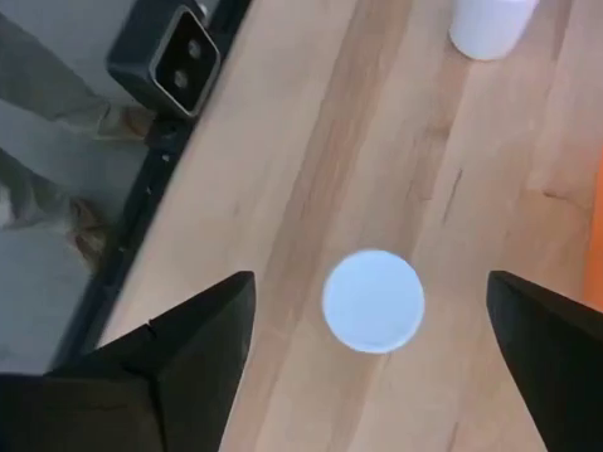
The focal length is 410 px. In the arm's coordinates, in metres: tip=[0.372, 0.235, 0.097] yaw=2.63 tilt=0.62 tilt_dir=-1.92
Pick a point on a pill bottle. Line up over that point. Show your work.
Pill bottle: at (371, 301)
Where the gripper would land: (384, 302)
Offset right in the picture ≈ -0.005 m
Offset up in the picture ≈ 0.001 m
Picture right, in the arm's axes = (cos(yaw), sin(yaw)) = (cos(2.63), sin(2.63)) = (-0.872, 0.490)
Picture up, in the arm's axes = (-sin(yaw), cos(yaw)) = (-0.490, -0.872)
Move = offset right × picture right + offset up × picture up = -0.005 × (-0.872, 0.490) + 0.001 × (-0.490, -0.872) = (0.004, -0.003) m
Target = tip + move = (0.372, 0.235) + (0.004, -0.003) = (0.376, 0.232) m
Distance to move = √(0.004² + (-0.003)²) = 0.005 m
Already lined up (within 0.02 m)? 0.005 < 0.02, so yes
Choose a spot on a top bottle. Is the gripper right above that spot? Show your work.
Top bottle: at (489, 28)
Where the gripper would land: (384, 302)
Offset right in the picture ≈ 0.057 m
Offset up in the picture ≈ 0.142 m
Picture right, in the arm's axes = (cos(yaw), sin(yaw)) = (cos(2.63), sin(2.63)) = (-0.872, 0.490)
Picture up, in the arm's axes = (-sin(yaw), cos(yaw)) = (-0.490, -0.872)
Move = offset right × picture right + offset up × picture up = 0.057 × (-0.872, 0.490) + 0.142 × (-0.490, -0.872) = (-0.119, -0.096) m
Target = tip + move = (0.372, 0.235) + (-0.119, -0.096) = (0.253, 0.139) m
Distance to move = √((-0.119)² + (-0.096)²) = 0.153 m
Lined up (within 0.02 m)? 0.153 ≥ 0.02, so no
